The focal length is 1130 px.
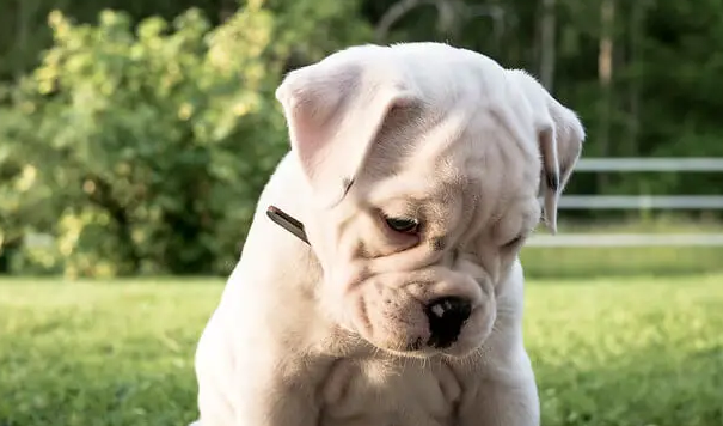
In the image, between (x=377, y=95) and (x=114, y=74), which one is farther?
(x=114, y=74)

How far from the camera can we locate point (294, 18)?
45.3 feet

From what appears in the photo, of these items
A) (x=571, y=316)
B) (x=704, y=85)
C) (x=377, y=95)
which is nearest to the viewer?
(x=377, y=95)

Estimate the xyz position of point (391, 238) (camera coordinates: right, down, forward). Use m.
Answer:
(0.04, 0.04, 1.61)

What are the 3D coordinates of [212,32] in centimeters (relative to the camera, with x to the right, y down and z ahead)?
(-127, -153, 957)

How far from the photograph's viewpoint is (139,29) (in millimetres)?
9191

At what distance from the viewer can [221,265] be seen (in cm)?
854

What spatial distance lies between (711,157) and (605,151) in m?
1.80

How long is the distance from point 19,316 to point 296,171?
3850 millimetres

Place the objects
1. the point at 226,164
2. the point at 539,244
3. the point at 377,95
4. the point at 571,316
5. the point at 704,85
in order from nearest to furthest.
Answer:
the point at 377,95, the point at 571,316, the point at 226,164, the point at 539,244, the point at 704,85

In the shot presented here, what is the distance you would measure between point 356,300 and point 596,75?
55.8ft

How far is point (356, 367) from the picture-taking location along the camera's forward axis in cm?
177

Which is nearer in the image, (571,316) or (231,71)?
(571,316)

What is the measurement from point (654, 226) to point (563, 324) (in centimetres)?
723

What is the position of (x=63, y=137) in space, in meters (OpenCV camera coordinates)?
(-2.21, -0.56, 8.37)

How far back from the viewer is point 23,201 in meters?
8.73

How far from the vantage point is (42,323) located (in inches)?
200

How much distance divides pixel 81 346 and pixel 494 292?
304cm

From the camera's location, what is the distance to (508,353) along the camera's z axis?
182cm

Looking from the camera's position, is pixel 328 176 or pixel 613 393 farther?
pixel 613 393

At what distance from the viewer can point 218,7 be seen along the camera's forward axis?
54.0ft

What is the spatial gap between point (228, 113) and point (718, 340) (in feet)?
15.5

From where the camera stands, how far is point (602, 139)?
17.5 m
